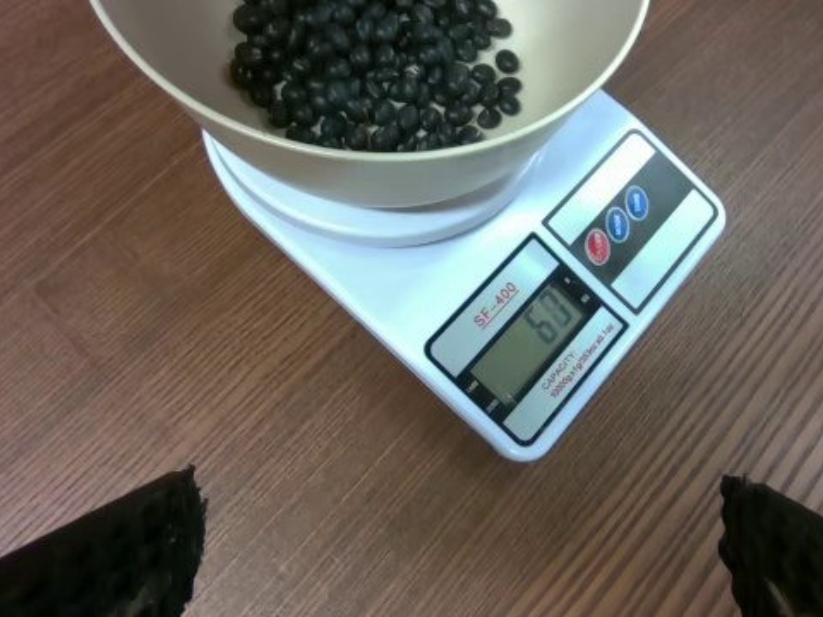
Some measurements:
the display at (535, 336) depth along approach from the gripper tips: 124 millimetres
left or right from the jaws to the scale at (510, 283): Right
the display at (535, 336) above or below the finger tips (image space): Above
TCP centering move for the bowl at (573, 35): Right 38 millimetres; up 74 millimetres
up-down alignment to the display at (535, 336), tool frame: Down 35 millimetres
